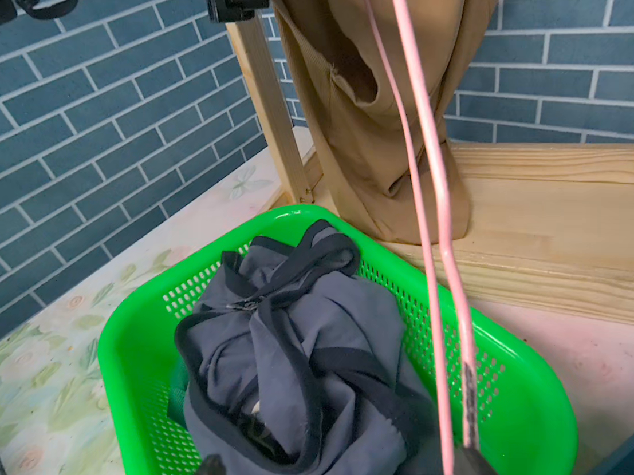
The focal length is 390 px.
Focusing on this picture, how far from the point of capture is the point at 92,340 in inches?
21.05

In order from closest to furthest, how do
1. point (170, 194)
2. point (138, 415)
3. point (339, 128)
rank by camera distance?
point (138, 415) → point (339, 128) → point (170, 194)

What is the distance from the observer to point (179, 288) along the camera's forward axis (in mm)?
435

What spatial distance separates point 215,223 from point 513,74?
0.518m

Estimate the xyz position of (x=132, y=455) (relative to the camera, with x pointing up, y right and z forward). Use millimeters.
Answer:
(-147, -132, 279)

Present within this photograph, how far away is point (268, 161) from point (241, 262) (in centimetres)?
41.0

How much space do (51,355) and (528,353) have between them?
0.580 meters

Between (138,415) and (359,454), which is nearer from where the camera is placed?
(359,454)

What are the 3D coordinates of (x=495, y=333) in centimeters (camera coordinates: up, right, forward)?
(-6.7, 13.4, 28.2)

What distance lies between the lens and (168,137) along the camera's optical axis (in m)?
0.759

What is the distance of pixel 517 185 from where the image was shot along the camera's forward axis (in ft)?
1.784

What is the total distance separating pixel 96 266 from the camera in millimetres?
721

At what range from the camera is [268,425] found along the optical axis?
0.903 feet

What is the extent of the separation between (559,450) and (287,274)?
0.251 metres

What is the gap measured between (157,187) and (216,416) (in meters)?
0.579

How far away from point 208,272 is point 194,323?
0.299ft

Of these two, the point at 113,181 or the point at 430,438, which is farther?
the point at 113,181

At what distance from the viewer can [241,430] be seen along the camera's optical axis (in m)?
0.291

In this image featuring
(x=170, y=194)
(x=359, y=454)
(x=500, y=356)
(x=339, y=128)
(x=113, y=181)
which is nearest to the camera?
(x=359, y=454)

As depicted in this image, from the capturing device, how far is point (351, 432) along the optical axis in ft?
0.893

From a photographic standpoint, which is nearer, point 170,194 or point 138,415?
point 138,415

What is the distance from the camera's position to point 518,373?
0.866 ft

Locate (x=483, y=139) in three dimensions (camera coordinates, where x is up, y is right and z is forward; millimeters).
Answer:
(152, 281, 641)
